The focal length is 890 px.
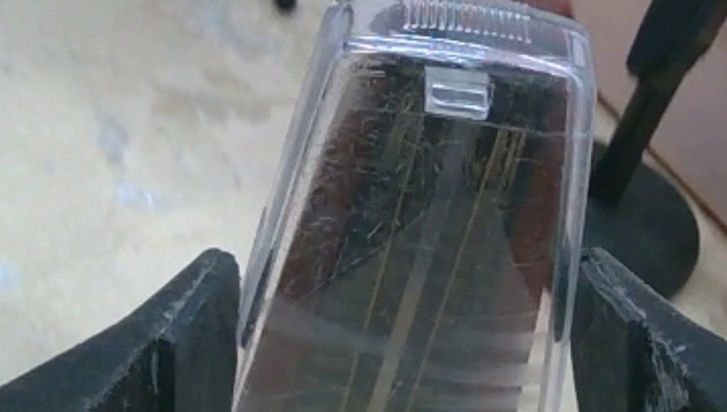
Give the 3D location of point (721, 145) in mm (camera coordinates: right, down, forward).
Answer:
(179, -30, 429)

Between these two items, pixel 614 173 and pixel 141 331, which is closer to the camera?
pixel 141 331

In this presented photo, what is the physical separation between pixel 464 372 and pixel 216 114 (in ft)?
1.076

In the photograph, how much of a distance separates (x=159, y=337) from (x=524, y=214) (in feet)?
0.169

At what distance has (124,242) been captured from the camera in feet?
1.220

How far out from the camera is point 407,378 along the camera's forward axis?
13.3cm

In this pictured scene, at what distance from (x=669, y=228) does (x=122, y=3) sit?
1.039 feet

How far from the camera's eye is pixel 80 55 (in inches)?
17.88

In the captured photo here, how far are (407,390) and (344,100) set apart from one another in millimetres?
46

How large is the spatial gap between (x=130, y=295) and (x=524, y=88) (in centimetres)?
26.7

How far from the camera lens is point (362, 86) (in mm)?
116

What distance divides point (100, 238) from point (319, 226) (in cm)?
26.4

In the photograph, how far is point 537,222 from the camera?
12.3cm

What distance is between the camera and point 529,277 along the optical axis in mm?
127

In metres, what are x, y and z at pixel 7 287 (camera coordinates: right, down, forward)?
(-0.135, 0.031, 0.346)

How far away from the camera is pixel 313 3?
53.2 cm

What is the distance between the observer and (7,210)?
0.372m

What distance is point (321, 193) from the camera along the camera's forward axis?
12.4 cm

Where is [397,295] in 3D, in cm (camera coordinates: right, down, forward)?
(0.5, 1.3, 12.9)
